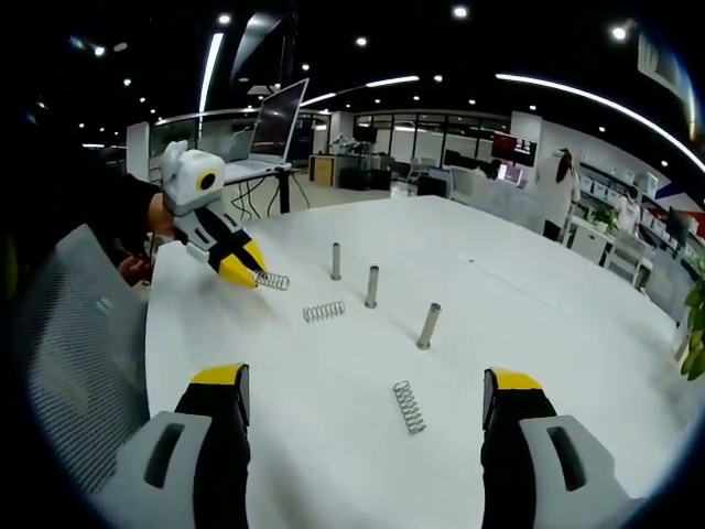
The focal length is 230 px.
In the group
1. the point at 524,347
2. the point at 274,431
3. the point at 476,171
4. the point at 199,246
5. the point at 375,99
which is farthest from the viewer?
the point at 375,99

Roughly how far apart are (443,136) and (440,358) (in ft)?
21.09

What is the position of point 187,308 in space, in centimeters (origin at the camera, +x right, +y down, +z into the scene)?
(-24.9, 5.5, 26.3)

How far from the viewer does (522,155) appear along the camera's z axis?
225.7 centimetres

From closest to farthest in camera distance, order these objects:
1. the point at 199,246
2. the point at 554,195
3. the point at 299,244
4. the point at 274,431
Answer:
the point at 274,431 < the point at 199,246 < the point at 299,244 < the point at 554,195

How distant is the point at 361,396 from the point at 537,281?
452 mm

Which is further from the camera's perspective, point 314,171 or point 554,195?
point 314,171

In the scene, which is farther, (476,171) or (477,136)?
(477,136)

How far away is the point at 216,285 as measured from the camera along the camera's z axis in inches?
12.43

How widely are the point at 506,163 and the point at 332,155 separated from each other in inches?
140.68

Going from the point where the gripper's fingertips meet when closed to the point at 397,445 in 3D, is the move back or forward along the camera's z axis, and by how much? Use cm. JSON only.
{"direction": "forward", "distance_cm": 2.4}

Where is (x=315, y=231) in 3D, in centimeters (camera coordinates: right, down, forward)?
(-10.9, -8.8, 53.6)

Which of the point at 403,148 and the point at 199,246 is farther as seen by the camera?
the point at 403,148

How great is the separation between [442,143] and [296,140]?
3.84 m

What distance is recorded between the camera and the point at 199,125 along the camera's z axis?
4.13 m

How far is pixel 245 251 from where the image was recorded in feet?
0.83

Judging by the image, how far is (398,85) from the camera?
14.194ft

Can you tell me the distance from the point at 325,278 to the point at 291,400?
21.3 cm

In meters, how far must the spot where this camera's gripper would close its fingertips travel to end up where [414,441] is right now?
0.09

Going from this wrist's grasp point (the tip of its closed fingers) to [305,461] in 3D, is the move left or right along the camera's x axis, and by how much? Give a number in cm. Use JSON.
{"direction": "left", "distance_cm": 4.7}

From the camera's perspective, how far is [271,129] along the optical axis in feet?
1.85

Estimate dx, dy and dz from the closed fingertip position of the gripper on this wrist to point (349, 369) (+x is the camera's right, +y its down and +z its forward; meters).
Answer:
(-0.016, 0.038, 0.094)

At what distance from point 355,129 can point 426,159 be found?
6.681ft

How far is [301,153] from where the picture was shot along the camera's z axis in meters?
5.53

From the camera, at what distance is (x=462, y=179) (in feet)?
7.60

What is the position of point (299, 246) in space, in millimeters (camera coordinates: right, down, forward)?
(-128, -48, 463)

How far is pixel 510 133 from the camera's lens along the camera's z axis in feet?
13.18
